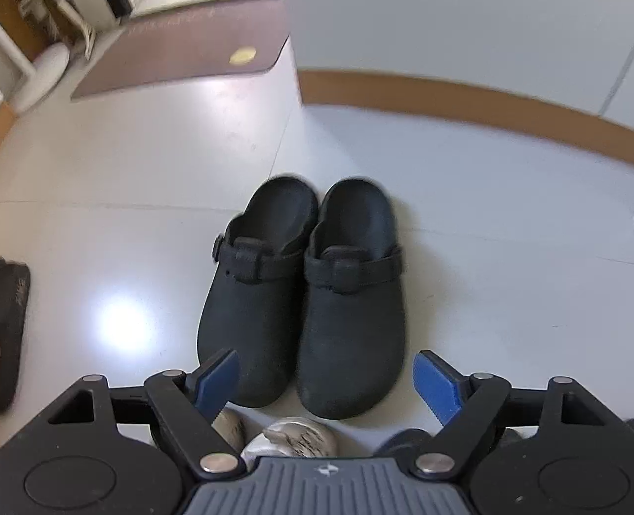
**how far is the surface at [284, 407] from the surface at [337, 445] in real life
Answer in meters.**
~0.073 m

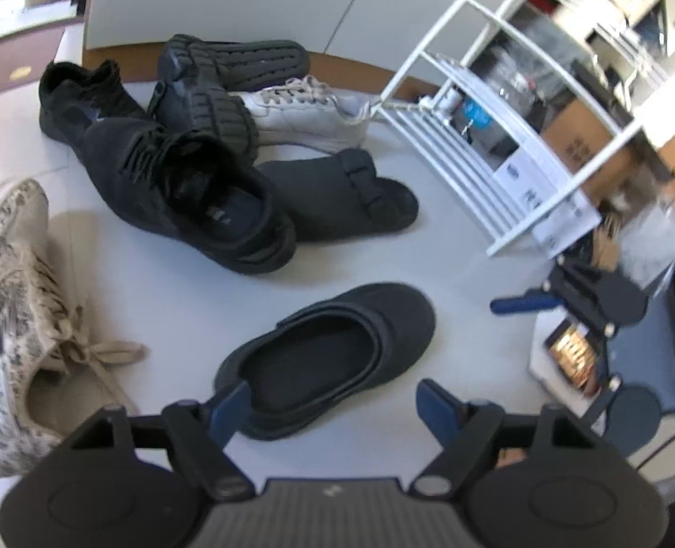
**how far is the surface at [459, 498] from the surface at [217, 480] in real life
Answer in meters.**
~0.049 m

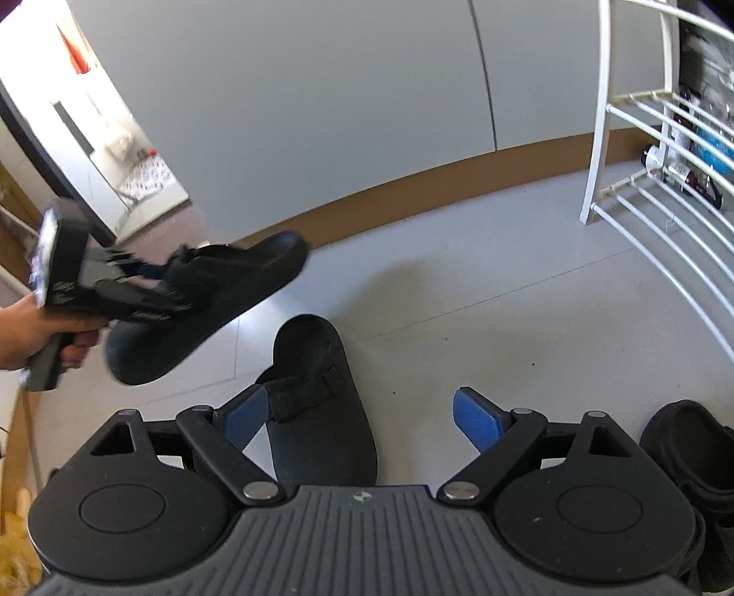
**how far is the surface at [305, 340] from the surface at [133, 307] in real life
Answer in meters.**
~0.257 m

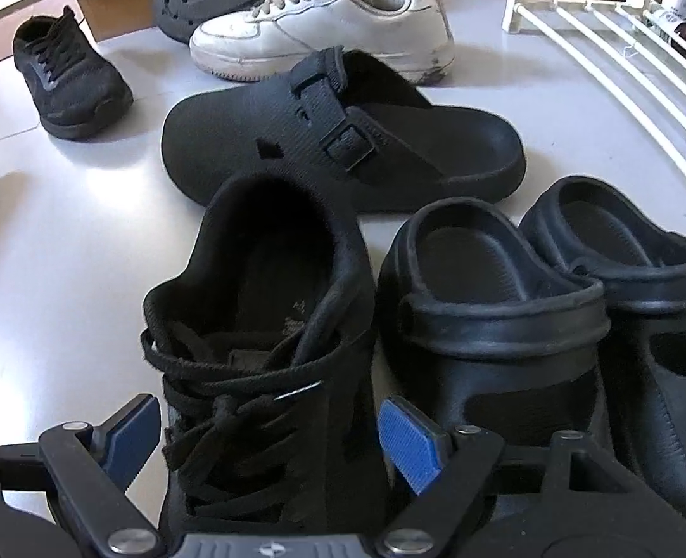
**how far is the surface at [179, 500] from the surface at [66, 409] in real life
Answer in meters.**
~0.157 m

